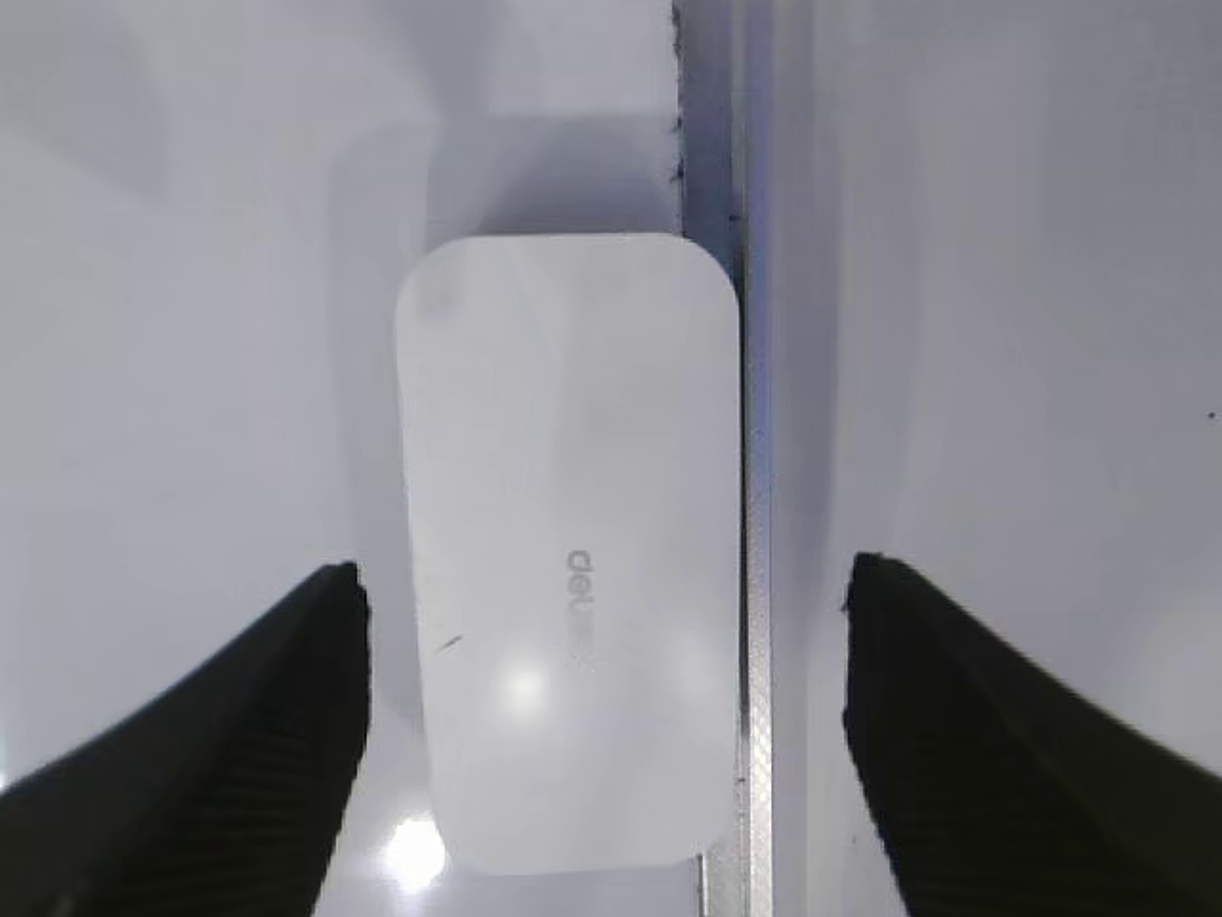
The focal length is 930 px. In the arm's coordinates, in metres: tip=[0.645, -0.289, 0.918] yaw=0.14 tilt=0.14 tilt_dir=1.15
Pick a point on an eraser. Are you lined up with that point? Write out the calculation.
Eraser: pixel (569, 551)
Spot straight below the gripper: (579, 476)
Error right in the picture ≈ -0.002 m
Error up in the picture ≈ -0.015 m
Picture right, in the arm's axes = (cos(yaw), sin(yaw)) = (cos(0.14), sin(0.14)) = (0.990, 0.140)
Picture up, in the arm's axes = (-sin(yaw), cos(yaw)) = (-0.140, 0.990)
Move = error right × picture right + error up × picture up = -0.002 × (0.990, 0.140) + (-0.015) × (-0.140, 0.990) = (0.000, -0.015) m
Goal = tip + move = (0.645, -0.289) + (0.000, -0.015) = (0.645, -0.304) m
Distance to move = √(0.000² + (-0.015)²) = 0.015 m
Lined up (within 0.02 m)? 0.015 < 0.02, so yes
